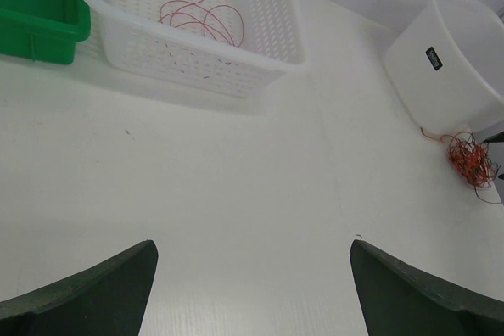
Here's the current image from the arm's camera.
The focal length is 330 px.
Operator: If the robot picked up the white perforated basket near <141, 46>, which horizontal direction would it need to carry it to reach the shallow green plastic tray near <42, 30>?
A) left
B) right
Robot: A)
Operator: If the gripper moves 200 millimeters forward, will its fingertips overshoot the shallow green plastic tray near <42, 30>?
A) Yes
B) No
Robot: B)
